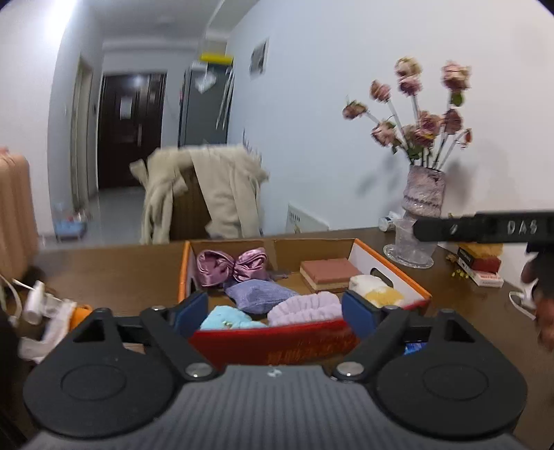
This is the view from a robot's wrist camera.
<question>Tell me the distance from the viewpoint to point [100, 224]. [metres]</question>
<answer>approximately 2.51 meters</answer>
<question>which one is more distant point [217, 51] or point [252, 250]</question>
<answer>point [217, 51]</answer>
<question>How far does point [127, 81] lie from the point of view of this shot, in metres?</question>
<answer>approximately 3.32 meters</answer>
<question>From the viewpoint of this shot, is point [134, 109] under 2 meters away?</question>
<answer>no</answer>
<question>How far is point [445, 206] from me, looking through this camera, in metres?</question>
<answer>approximately 0.72 meters</answer>
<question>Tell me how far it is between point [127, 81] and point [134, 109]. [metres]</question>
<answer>approximately 0.56 meters</answer>
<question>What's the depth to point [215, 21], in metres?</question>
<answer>approximately 2.46 meters</answer>
